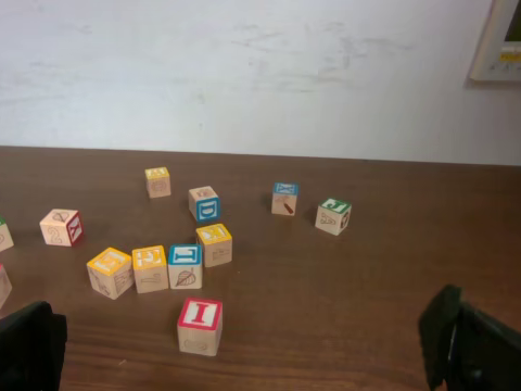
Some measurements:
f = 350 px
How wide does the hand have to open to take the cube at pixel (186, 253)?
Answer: 30 mm
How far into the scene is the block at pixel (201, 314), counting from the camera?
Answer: 276 mm
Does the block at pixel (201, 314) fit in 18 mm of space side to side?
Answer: no
